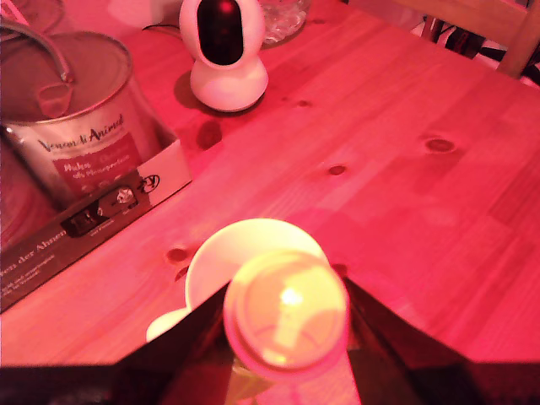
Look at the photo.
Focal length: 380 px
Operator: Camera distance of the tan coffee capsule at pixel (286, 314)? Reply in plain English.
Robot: The camera is separated from the tan coffee capsule at pixel (286, 314) by 9.4 centimeters.
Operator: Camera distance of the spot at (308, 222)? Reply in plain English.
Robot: The camera is separated from the spot at (308, 222) by 31.9 centimeters.
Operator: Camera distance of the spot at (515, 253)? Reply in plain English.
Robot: The camera is separated from the spot at (515, 253) by 29.9 centimeters.
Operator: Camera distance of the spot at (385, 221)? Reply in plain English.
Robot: The camera is separated from the spot at (385, 221) by 31.8 centimeters.
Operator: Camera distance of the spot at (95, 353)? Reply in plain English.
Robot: The camera is separated from the spot at (95, 353) by 25.7 centimeters.
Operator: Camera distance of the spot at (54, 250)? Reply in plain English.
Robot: The camera is separated from the spot at (54, 250) by 27.6 centimeters.
